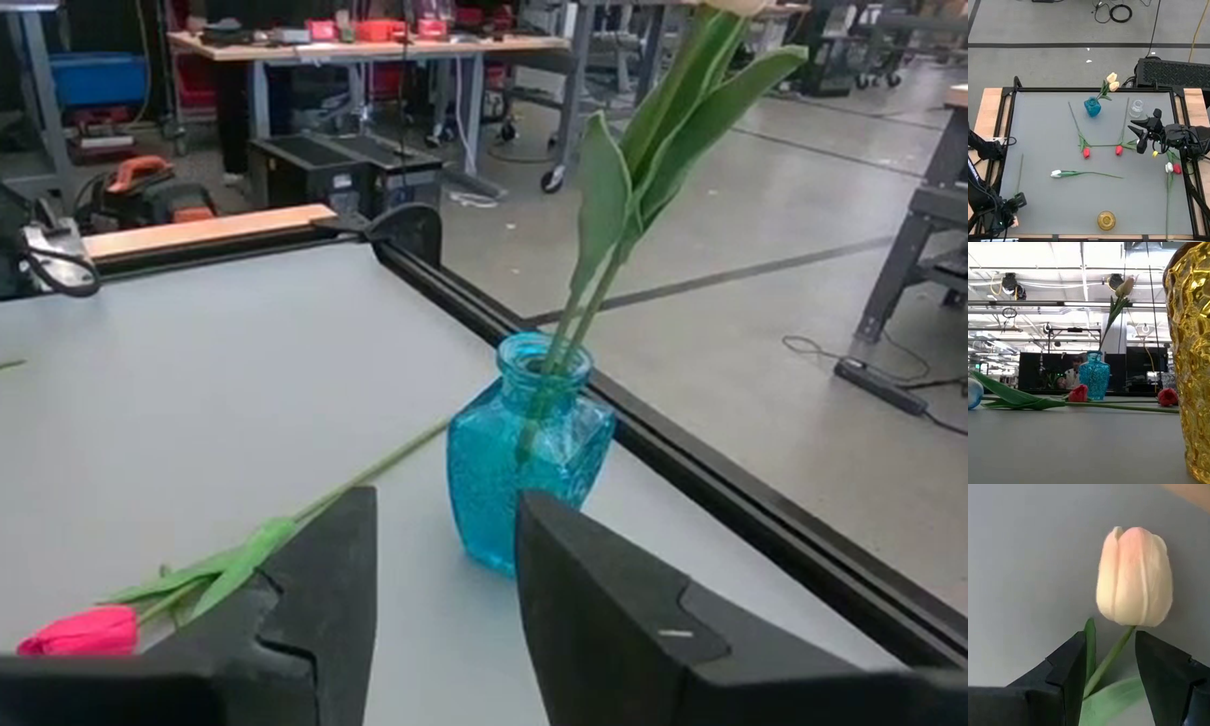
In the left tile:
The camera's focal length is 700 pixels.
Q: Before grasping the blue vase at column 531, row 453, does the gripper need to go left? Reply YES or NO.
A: NO
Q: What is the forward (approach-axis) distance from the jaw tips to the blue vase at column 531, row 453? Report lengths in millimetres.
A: About 201 millimetres, forward only.
